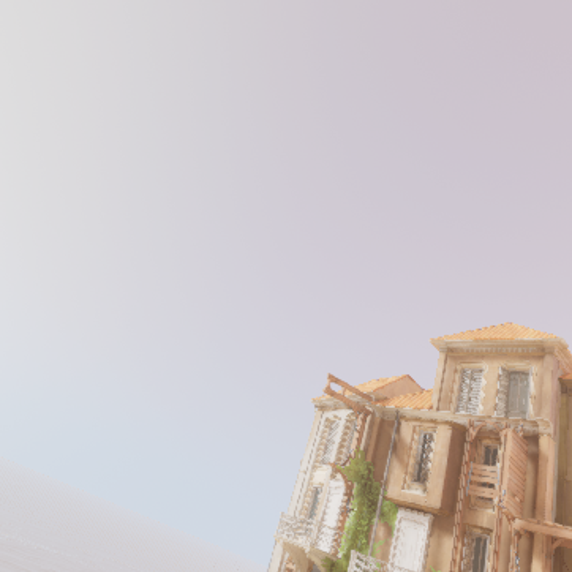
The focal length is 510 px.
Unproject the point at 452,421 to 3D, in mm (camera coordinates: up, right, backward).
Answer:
(-6378, 7804, -25360)

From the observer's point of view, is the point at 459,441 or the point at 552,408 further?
the point at 459,441

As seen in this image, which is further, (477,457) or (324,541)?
(324,541)

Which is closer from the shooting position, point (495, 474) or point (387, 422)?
point (495, 474)

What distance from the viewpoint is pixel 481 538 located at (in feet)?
75.7

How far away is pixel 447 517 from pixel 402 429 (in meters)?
4.45

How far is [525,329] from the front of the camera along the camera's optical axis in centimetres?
2687

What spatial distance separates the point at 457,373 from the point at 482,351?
1.73 m

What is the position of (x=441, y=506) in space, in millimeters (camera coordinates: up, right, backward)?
(-9713, 6754, -23788)

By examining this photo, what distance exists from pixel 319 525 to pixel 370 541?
2.50 metres

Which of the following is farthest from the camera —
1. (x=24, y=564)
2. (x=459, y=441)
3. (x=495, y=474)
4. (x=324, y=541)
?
(x=24, y=564)

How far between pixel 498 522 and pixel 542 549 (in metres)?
1.76

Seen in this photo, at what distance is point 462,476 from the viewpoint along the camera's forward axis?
24.1m

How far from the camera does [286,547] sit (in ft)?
88.7

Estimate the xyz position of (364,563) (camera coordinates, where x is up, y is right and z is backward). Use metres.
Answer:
(-11.88, 3.22, -22.98)

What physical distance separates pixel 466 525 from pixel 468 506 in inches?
30.4

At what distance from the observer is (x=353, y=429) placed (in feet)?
99.8

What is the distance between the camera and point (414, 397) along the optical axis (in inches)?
1117

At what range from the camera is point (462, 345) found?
27.6m

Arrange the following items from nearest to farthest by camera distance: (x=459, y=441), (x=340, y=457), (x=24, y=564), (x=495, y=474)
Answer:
(x=495, y=474)
(x=459, y=441)
(x=340, y=457)
(x=24, y=564)

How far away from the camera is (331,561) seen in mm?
25200

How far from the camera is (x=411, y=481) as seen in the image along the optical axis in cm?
2546

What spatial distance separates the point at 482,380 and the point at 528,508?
6070mm
